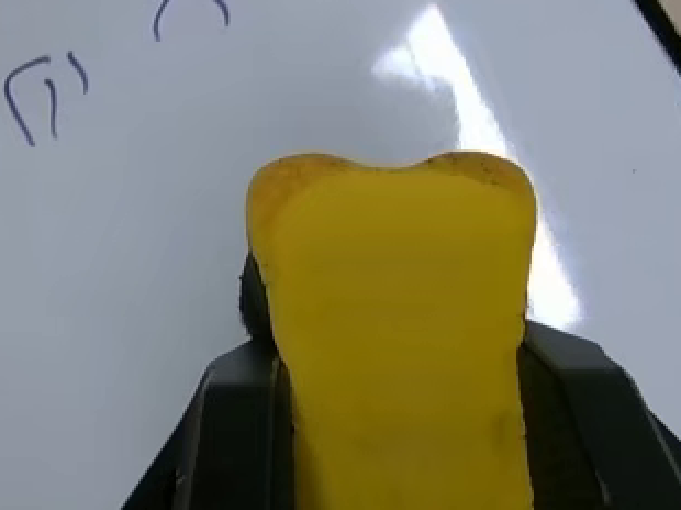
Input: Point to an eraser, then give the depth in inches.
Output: <400, 412>, 3.3 inches
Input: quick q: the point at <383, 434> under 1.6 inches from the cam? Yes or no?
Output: no
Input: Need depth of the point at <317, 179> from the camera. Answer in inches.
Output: 3.8
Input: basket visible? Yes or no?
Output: no
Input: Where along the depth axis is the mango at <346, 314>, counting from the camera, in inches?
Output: not visible
